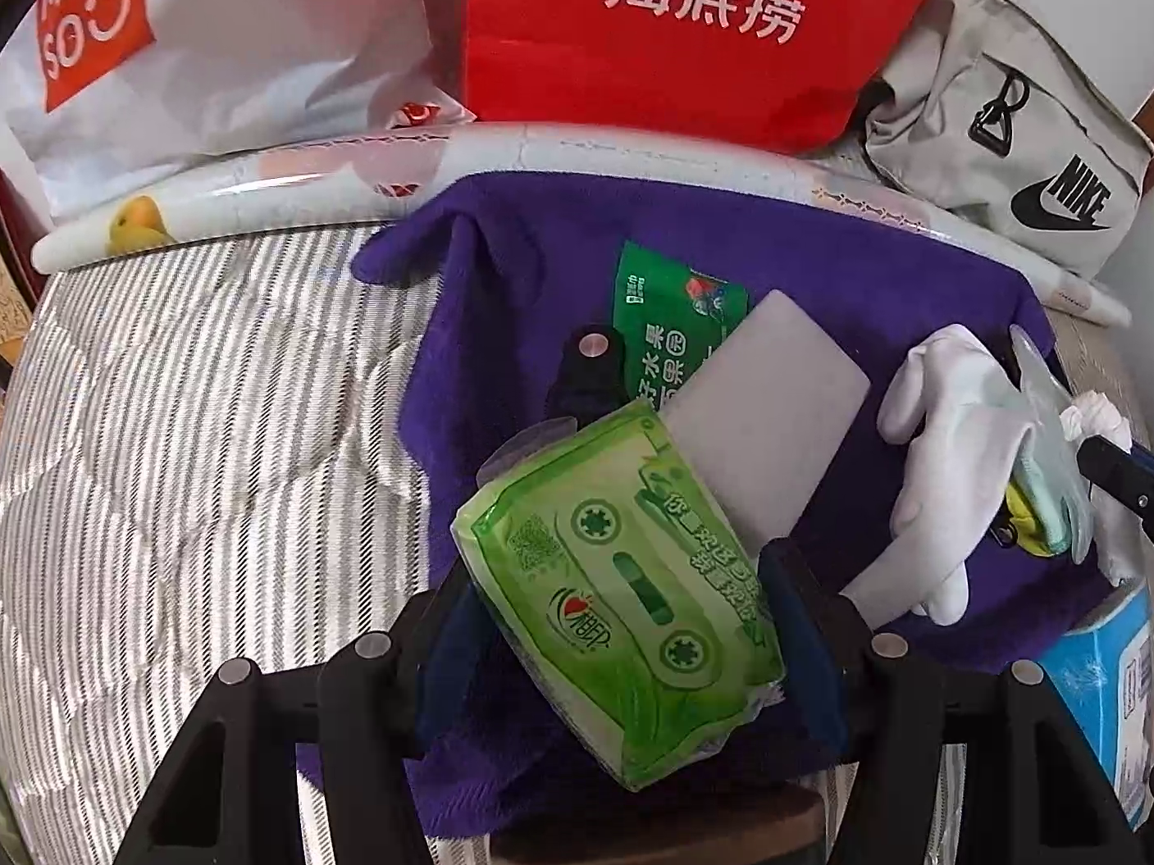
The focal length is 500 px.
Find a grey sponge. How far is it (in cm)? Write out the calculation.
Location: (770, 414)
Opposite edges: (701, 365), (822, 478)
Size in the image = √((822 - 701)² + (478 - 365)²) = 166 px
Real size ≈ 4.8 cm
Depth = focal length × real size / size in the image = 500 × 4.8 / 166 = 14.5 cm
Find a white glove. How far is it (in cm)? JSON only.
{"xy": [951, 439], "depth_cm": 14.9}
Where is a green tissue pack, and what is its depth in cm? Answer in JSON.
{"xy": [631, 627], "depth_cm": 9.5}
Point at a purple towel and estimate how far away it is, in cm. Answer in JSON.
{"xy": [803, 242], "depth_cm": 20.8}
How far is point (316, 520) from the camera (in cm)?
14.2
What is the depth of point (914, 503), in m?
0.147
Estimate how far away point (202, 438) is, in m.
0.139
